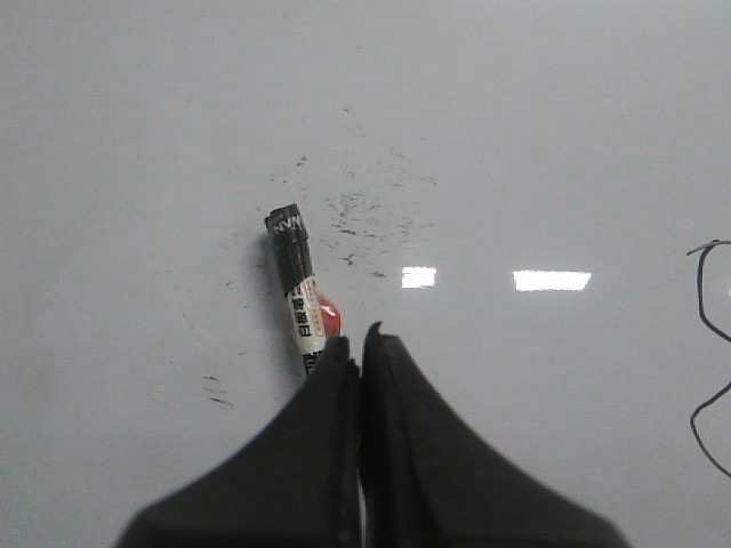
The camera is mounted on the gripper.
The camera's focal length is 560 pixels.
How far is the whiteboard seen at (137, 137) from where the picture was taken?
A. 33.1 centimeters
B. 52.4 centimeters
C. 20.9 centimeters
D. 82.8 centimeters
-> A.
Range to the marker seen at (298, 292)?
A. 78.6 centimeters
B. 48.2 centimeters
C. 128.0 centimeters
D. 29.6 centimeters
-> D.
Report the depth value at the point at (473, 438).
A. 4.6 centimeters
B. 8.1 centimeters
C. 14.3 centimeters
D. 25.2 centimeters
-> B.
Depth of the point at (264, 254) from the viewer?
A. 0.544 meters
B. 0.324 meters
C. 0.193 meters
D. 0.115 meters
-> B.
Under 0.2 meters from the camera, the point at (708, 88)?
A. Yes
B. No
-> B.
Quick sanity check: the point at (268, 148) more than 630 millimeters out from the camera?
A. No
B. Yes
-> A.
